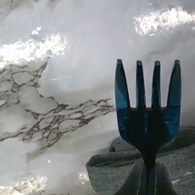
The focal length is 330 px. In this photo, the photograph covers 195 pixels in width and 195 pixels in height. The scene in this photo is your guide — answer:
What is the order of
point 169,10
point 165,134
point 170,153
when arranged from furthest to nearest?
point 169,10
point 170,153
point 165,134

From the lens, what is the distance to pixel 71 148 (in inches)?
9.70

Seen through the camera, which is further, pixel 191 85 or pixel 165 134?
pixel 191 85

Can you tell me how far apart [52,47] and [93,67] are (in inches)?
1.15

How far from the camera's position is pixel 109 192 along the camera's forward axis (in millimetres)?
219

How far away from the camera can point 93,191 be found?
0.228 m

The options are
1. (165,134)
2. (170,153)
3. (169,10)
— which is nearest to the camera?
(165,134)

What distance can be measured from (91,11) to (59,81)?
0.171ft

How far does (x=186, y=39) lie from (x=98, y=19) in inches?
2.46

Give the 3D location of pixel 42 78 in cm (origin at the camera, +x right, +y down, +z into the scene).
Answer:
(-3.6, -1.2, 23.8)

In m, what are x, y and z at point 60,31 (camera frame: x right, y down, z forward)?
(-0.023, -0.043, 0.233)

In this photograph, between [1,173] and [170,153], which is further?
[1,173]

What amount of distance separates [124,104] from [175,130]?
2.4cm

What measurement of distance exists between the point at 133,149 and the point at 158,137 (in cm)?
9.8

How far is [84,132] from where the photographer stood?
0.245 metres

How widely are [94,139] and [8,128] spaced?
0.059m

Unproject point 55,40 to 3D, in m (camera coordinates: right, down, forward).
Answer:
(-0.027, -0.037, 0.234)

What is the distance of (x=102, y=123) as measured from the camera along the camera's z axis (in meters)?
0.243

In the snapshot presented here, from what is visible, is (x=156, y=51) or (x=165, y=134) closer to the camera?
(x=165, y=134)

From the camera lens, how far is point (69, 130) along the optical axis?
0.801ft

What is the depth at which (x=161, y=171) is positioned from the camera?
12.6 centimetres

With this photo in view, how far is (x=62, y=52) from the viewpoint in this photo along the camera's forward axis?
23.5 centimetres

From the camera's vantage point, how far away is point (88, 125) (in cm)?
24.4
